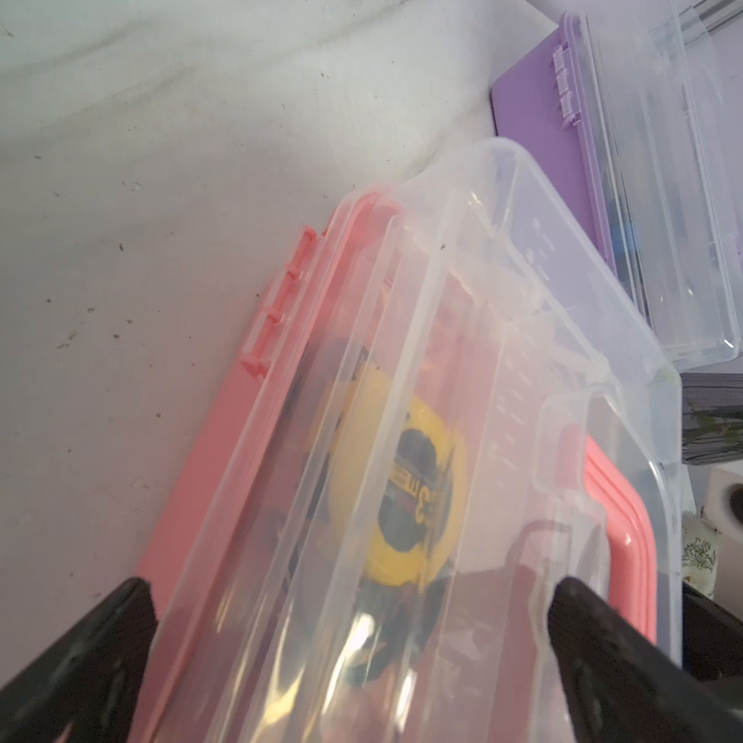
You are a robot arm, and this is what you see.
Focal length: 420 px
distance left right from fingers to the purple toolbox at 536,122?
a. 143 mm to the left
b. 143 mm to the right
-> b
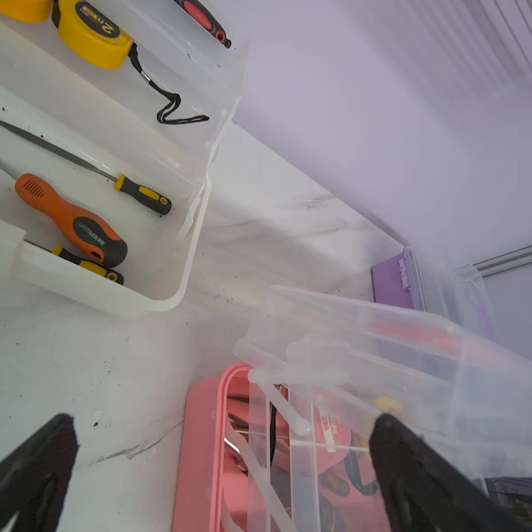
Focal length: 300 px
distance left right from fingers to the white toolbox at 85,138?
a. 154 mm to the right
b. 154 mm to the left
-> b
